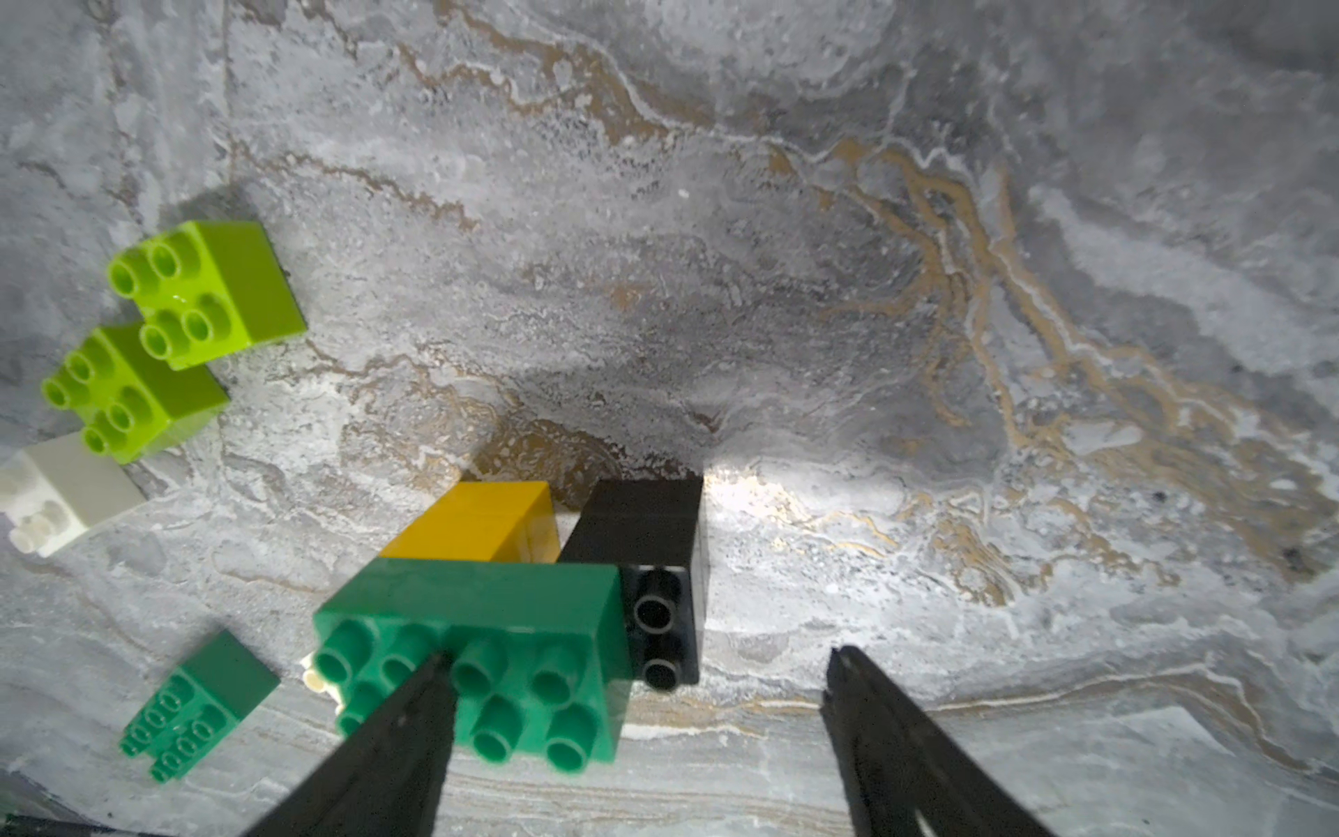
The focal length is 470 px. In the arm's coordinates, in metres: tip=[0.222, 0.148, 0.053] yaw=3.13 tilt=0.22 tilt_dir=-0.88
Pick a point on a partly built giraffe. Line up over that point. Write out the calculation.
Partly built giraffe: pixel (478, 637)
Spot straight below the gripper: (656, 650)
Gap right in the image ≈ -0.032 m
Gap up in the image ≈ 0.012 m
Image right, in the arm's axes = (cos(yaw), sin(yaw)) = (cos(3.13), sin(3.13)) = (-1.000, 0.012)
Image up, in the arm's axes = (-sin(yaw), cos(yaw)) = (-0.012, -1.000)
Move = gap right · image right + gap up · image up = -0.032 · (-1.000, 0.012) + 0.012 · (-0.012, -1.000) = (0.032, -0.012) m
New position = tip + move = (0.222, 0.148) + (0.032, -0.012) = (0.254, 0.136) m
Length of the move = √(0.032² + (-0.012)²) = 0.034 m
Lined up already (within 0.02 m)? 0.034 ≥ 0.02, so no
